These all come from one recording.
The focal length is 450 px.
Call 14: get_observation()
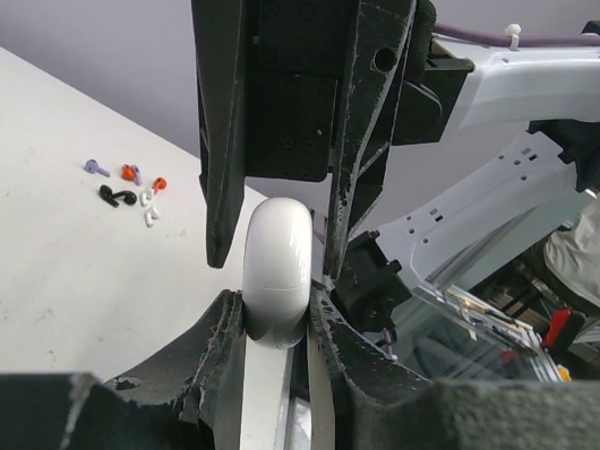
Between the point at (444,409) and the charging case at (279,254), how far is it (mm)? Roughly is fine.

around 93 mm

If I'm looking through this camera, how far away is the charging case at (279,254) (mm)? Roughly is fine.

around 124 mm

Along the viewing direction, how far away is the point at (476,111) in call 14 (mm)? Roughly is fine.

around 330 mm

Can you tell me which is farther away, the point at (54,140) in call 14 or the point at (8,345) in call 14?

the point at (54,140) in call 14

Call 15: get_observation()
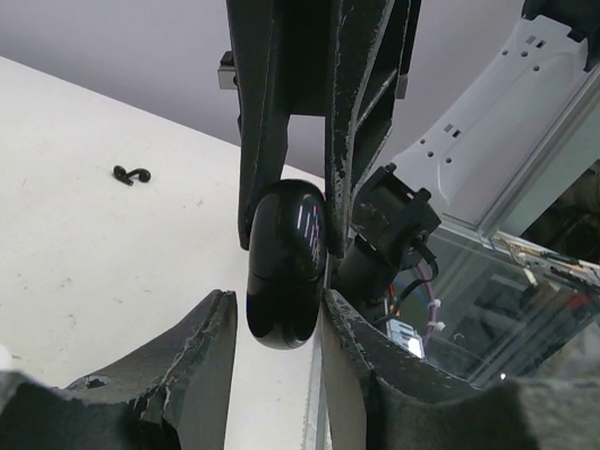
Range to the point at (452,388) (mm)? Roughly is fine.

around 69 mm

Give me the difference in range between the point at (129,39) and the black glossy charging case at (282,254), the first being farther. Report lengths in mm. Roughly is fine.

around 585 mm

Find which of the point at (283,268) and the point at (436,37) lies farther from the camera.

the point at (436,37)

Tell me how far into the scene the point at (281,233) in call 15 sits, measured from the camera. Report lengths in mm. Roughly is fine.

around 117 mm

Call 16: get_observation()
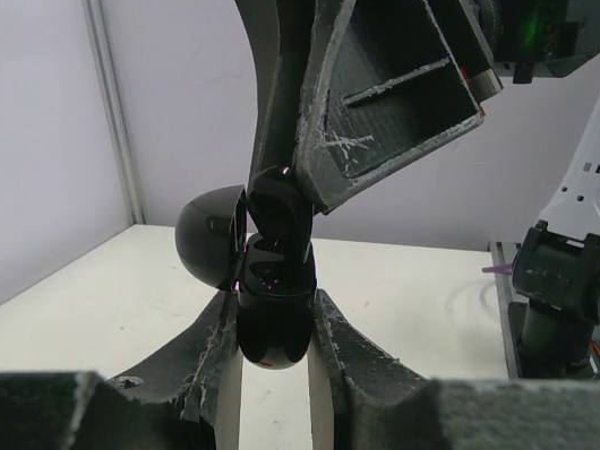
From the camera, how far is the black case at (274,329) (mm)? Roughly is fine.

around 111 mm

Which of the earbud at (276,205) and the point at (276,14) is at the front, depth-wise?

the earbud at (276,205)

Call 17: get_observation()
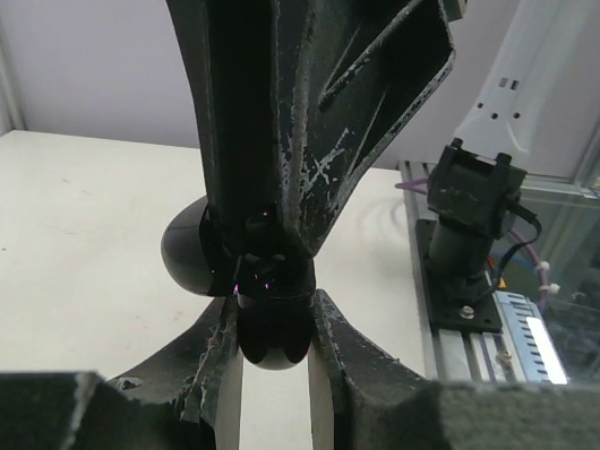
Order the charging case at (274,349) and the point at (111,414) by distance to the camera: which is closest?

the point at (111,414)

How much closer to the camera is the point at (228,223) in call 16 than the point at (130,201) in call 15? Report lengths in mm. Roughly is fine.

400 mm

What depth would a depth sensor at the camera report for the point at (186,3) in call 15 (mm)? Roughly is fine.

around 672 mm

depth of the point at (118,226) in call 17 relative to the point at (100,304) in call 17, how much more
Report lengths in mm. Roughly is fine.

around 119 mm

